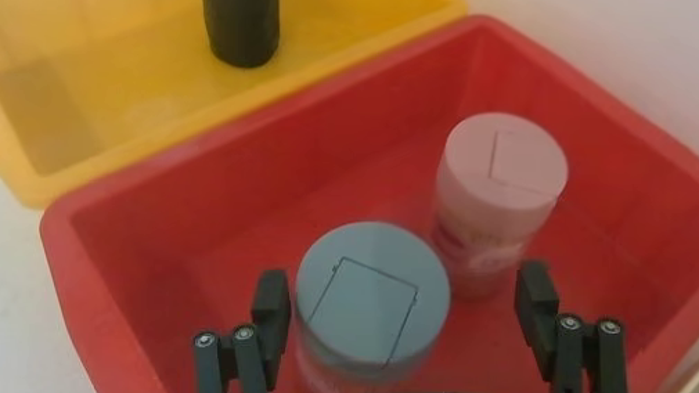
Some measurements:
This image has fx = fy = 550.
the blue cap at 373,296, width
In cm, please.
around 4.7 cm
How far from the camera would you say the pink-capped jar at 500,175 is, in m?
around 0.208 m
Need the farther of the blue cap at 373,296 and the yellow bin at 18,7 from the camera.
the yellow bin
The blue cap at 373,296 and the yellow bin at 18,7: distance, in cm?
around 27.5 cm
